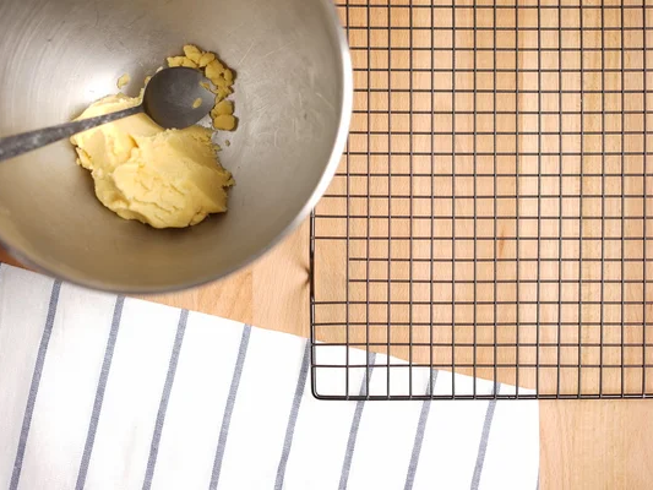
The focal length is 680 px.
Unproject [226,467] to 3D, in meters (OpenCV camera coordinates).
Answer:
(-0.12, 0.26, 0.79)

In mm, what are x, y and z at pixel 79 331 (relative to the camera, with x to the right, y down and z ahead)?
(-286, 100, 788)

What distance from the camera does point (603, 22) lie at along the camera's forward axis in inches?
28.8

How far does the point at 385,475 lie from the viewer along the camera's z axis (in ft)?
2.58

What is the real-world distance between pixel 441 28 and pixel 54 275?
1.51 feet

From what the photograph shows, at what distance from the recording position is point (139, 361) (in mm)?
788

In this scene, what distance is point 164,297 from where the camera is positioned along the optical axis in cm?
78

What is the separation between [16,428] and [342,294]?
413mm

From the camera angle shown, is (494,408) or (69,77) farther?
(494,408)

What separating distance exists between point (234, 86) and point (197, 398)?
36 centimetres

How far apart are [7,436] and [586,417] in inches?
26.5

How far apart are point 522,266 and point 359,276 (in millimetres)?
184

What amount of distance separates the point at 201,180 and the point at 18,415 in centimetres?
38

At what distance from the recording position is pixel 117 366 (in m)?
0.79

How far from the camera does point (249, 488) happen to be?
0.79 metres

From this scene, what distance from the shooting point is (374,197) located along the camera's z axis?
0.75 m

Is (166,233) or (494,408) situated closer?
(166,233)

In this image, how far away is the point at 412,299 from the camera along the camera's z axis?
763 millimetres

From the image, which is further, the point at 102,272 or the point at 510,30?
the point at 510,30

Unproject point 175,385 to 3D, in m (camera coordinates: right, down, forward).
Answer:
(-0.17, 0.16, 0.79)

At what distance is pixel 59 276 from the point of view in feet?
1.78
